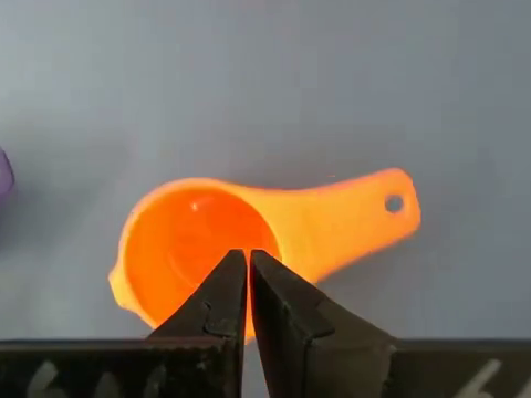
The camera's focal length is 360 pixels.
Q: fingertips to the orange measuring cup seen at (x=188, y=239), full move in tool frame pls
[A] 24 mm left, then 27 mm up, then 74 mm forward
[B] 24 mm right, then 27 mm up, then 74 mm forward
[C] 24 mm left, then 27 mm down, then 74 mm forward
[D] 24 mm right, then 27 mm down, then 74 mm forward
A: [C] 24 mm left, then 27 mm down, then 74 mm forward
